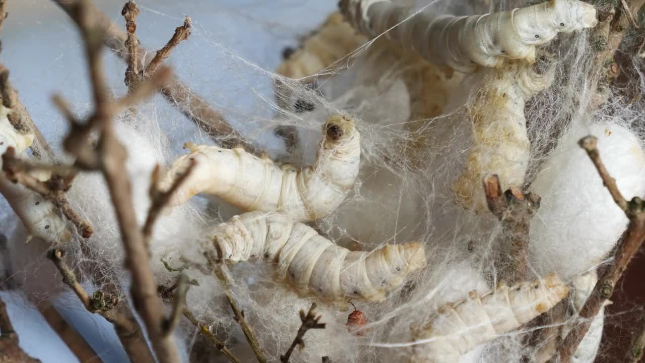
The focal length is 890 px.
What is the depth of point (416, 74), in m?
0.325
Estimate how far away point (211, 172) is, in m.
0.243
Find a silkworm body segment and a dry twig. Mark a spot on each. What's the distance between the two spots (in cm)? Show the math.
Silkworm body segment: at (317, 257), depth ≈ 24.1 cm
Dry twig: at (108, 312), depth ≈ 22.4 cm
Gap across the image ≈ 5.4 cm
Depth gap = 24.1 − 22.4 = 1.7 cm
Straight-line distance = √(gap across the image² + depth gap²) = √(5.4² + 1.7²) = 5.7 cm
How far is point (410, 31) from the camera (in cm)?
30.1
